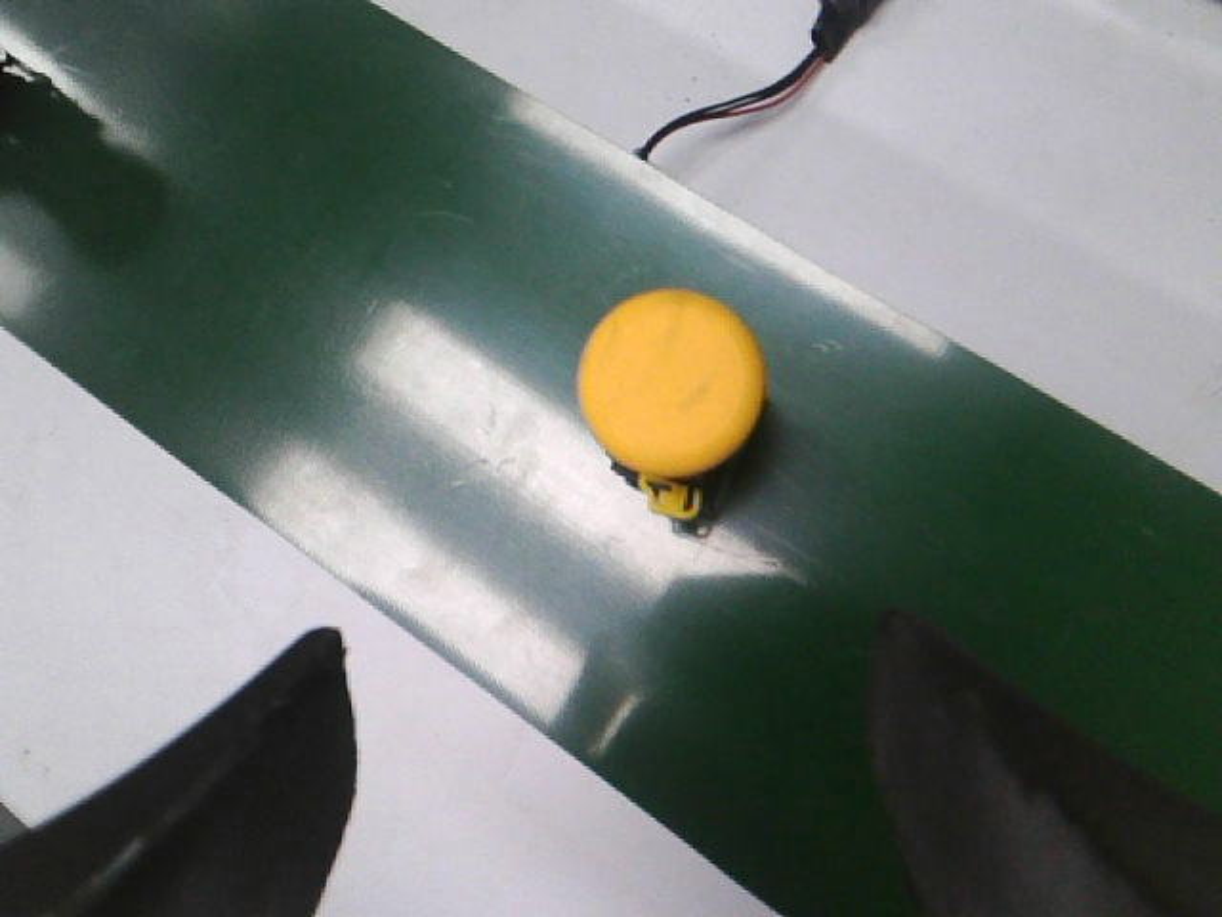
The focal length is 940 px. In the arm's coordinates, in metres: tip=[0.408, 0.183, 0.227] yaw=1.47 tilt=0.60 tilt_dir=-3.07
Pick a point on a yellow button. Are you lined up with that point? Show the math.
Yellow button: at (673, 377)
Where the gripper would land, going straight down: (688, 675)
Error right in the image ≈ 0.003 m
Error up in the image ≈ 0.061 m
Image right, in the arm's axes = (cos(yaw), sin(yaw)) = (cos(1.47), sin(1.47)) = (0.101, 0.995)
Image up, in the arm's axes = (-sin(yaw), cos(yaw)) = (-0.995, 0.101)
Move = error right × image right + error up × image up = 0.003 × (0.101, 0.995) + 0.061 × (-0.995, 0.101) = (-0.060, 0.009) m
Goal = tip + move = (0.408, 0.183) + (-0.060, 0.009) = (0.348, 0.192) m
Distance to move = √((-0.060)² + 0.009²) = 0.061 m
Lined up (within 0.02 m)? 0.061 ≥ 0.02, so no
